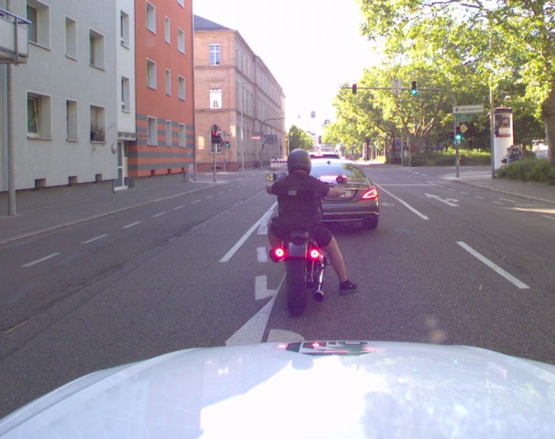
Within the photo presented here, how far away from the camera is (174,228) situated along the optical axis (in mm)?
11595

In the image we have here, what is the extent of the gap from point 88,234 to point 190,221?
8.00 feet

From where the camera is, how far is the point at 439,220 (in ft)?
36.5

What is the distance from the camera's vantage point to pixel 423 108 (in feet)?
188

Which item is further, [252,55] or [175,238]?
[252,55]

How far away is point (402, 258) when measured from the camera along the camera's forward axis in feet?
23.8

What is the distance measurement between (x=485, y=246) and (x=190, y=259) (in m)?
4.71

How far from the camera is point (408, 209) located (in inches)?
521

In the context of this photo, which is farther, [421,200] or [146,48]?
[146,48]

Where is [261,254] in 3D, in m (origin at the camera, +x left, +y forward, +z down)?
(0.21, 7.96, 0.50)

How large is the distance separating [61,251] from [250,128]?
49.8 meters

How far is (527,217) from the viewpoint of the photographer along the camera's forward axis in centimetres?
1144

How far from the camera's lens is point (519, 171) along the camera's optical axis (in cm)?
2219

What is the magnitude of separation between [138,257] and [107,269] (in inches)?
34.8

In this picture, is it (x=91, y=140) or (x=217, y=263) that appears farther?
(x=91, y=140)

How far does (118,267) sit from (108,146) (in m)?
13.3

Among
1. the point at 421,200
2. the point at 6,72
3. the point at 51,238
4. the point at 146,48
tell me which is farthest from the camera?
the point at 146,48

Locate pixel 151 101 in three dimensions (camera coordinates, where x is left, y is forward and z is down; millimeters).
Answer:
(5999, 24317, -5726)

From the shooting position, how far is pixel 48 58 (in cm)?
1555

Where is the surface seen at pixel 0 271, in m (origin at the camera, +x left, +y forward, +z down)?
(3.93, 7.73, 0.68)

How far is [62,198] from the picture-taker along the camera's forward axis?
55.8ft

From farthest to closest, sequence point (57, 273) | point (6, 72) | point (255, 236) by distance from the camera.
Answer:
point (6, 72)
point (255, 236)
point (57, 273)

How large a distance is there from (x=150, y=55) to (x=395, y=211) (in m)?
16.3
